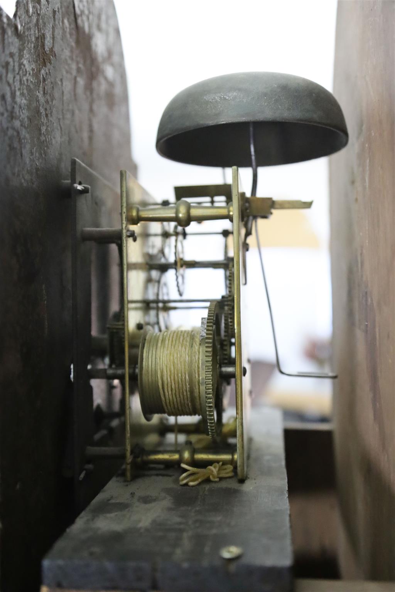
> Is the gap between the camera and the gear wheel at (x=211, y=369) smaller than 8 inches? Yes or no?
No
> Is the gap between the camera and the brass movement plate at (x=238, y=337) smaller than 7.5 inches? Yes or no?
No
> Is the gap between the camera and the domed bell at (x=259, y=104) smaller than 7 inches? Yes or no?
No
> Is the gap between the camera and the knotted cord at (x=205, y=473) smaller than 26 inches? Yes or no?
Yes
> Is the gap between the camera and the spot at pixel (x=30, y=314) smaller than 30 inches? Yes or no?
Yes
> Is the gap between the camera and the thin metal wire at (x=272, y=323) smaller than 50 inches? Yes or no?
Yes
